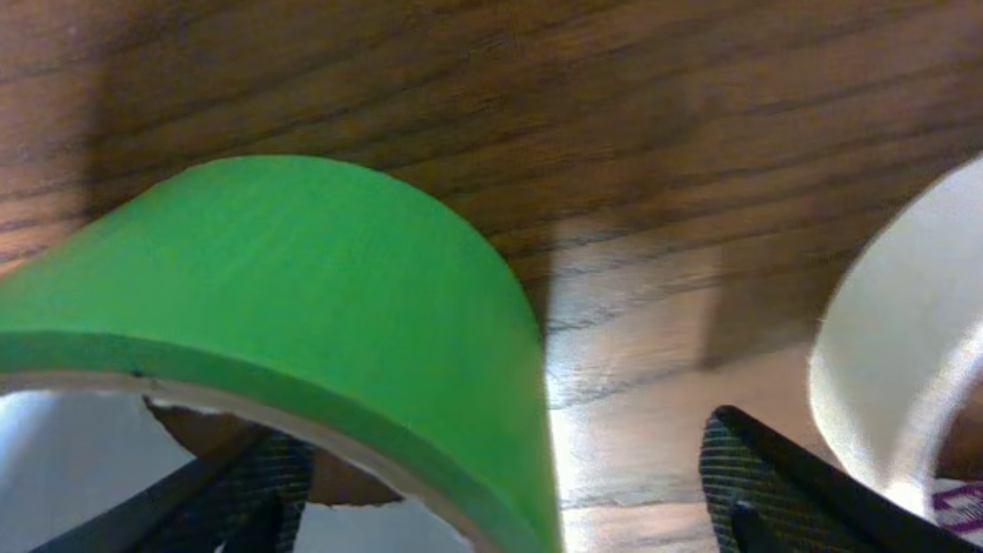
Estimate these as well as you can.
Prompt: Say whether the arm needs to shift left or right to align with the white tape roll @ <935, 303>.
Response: right

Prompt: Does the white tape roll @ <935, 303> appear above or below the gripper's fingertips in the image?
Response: above

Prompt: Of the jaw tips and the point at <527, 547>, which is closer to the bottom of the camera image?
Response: the point at <527, 547>

